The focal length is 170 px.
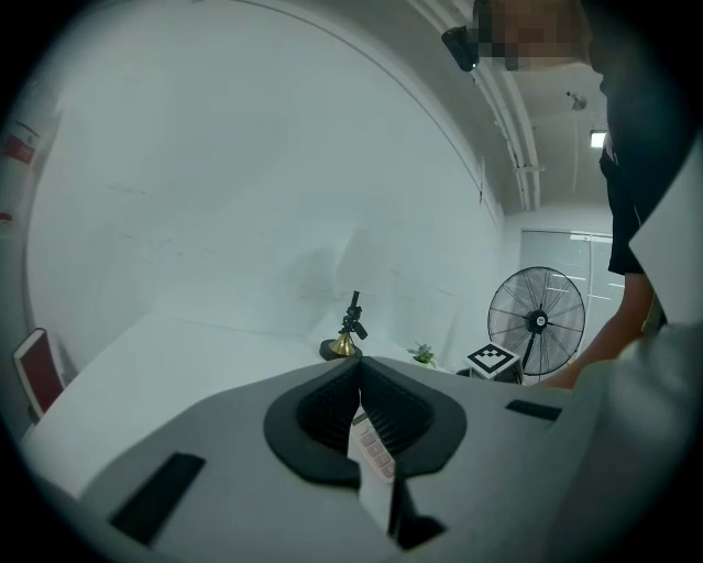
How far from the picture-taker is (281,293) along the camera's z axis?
1.570 ft

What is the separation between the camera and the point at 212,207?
1.103 feet

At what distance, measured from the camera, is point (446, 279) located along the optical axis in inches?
38.61

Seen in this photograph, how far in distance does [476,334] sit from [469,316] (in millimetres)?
510

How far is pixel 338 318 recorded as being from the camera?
59.8 cm

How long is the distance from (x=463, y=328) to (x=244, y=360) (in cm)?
159.9

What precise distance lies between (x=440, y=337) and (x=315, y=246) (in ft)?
3.471

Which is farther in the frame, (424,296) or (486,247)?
(486,247)

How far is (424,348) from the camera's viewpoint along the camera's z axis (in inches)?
19.11

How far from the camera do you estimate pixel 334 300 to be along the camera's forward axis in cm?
58.2

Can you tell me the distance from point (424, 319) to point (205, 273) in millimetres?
1006

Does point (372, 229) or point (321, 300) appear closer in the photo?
point (321, 300)

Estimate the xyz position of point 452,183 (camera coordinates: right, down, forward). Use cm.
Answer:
(67.5, -65.9, 90.8)

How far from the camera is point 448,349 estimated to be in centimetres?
118.4

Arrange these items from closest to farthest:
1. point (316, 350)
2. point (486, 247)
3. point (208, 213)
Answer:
1. point (208, 213)
2. point (316, 350)
3. point (486, 247)

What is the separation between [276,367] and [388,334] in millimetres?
549

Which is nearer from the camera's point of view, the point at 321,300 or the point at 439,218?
the point at 321,300

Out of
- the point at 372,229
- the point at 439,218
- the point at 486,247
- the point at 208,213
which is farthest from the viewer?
the point at 486,247

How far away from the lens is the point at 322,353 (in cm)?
44.5

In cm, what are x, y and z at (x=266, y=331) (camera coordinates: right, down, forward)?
(-26.0, 15.4, 47.0)

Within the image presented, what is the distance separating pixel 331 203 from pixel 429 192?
59.5 centimetres

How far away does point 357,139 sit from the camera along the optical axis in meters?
0.516

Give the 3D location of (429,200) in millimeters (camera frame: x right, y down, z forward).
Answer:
(419, -436, 790)
